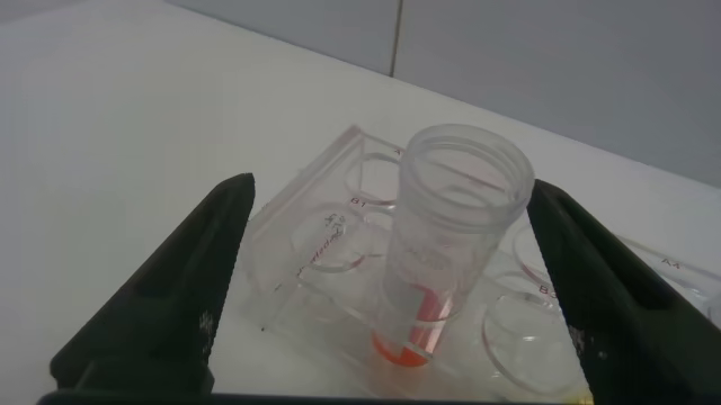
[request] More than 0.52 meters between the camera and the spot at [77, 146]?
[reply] no
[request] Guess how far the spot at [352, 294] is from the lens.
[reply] around 0.192 meters
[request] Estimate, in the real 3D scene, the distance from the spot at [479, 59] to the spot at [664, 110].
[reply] around 0.134 meters
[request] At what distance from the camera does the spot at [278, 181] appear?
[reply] around 0.250 meters
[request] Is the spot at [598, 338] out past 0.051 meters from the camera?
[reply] yes
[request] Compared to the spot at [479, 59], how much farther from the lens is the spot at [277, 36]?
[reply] around 0.094 meters
